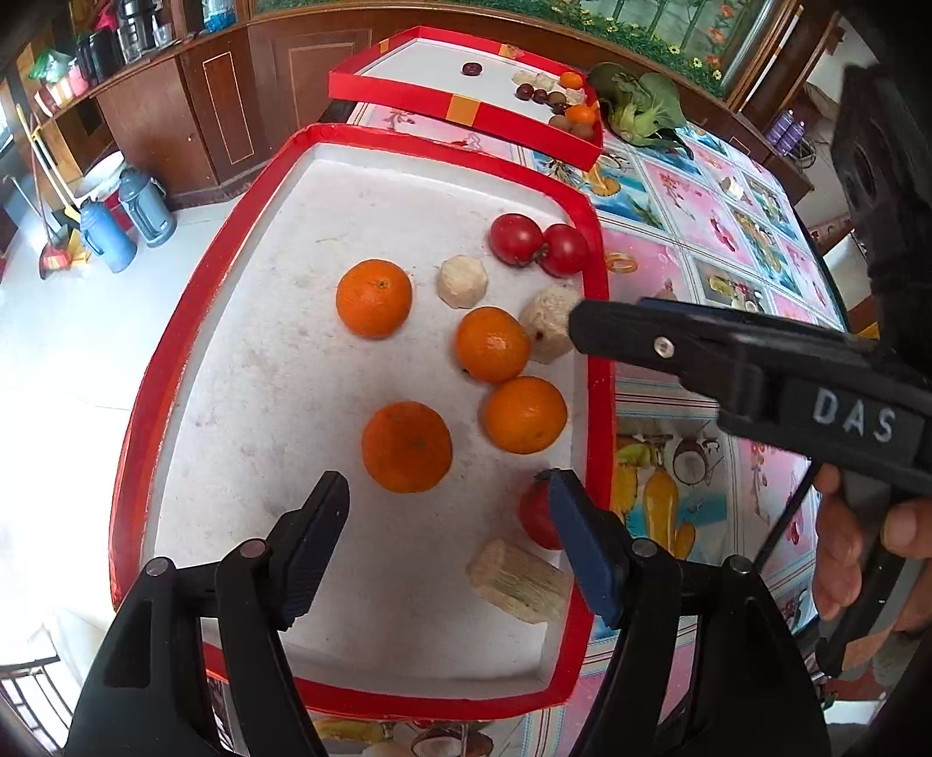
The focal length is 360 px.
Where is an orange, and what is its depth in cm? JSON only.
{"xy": [406, 440], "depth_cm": 12.9}
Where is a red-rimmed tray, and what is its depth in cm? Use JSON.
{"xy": [225, 448], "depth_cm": 13.8}
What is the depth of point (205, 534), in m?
0.122
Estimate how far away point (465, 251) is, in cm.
20.2
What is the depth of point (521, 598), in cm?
11.9
